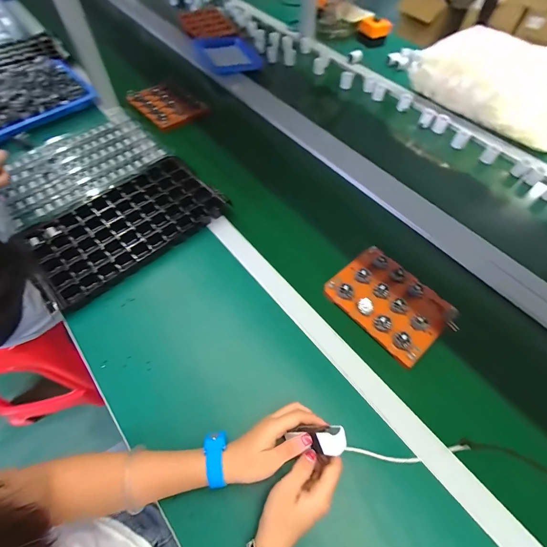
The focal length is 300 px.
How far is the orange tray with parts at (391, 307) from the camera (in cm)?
53.6
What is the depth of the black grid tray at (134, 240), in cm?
59.1
